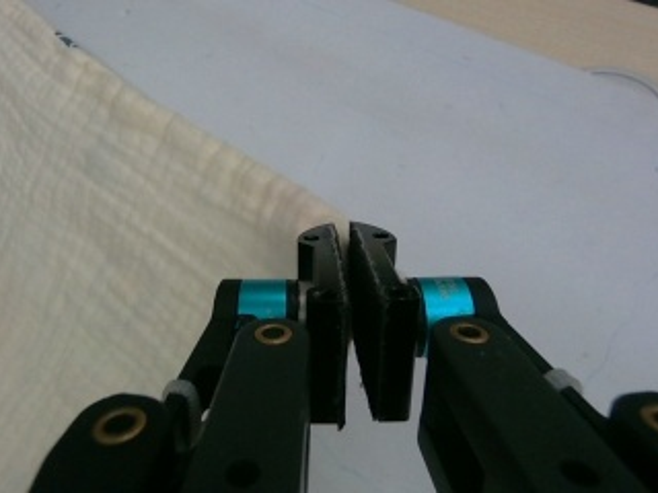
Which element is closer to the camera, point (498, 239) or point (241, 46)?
point (498, 239)

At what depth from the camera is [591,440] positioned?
0.052 m

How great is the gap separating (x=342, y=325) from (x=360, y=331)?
0.050ft

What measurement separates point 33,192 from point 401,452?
199mm

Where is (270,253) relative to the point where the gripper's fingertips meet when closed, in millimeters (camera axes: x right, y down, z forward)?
(-22, -6, 54)

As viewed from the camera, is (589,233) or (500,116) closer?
(589,233)

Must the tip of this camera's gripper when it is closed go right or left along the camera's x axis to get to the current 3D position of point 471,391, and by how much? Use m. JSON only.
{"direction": "right", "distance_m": 0.018}

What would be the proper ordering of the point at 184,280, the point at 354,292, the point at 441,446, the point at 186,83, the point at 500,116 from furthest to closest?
the point at 186,83
the point at 500,116
the point at 184,280
the point at 354,292
the point at 441,446

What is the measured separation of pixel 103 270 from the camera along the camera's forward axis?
182 mm

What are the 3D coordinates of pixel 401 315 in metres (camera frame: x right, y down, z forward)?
(0.013, 0.012, 0.081)

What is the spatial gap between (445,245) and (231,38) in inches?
6.90

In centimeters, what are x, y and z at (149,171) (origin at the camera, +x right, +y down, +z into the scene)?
(-8.0, -3.3, 19.3)

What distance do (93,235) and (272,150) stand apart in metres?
0.089

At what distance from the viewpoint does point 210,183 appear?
0.182 metres

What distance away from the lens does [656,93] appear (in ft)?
0.689

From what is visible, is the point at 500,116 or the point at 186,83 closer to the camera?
the point at 500,116

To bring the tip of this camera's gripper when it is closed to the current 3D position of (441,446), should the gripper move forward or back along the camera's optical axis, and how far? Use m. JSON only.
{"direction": "back", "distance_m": 0.041}

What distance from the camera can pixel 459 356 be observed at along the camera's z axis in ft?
0.220

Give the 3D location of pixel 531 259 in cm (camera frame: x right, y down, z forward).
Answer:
(7.7, 0.5, 17.6)

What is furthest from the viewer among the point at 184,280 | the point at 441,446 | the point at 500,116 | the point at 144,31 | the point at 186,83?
the point at 144,31

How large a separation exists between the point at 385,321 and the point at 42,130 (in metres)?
0.222

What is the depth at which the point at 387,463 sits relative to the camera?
0.145 meters

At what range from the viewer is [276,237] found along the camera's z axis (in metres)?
0.166

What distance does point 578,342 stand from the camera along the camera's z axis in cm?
16.0

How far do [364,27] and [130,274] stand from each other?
0.596ft

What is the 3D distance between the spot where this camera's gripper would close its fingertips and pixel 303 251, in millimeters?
13

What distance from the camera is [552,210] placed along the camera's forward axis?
0.185 m
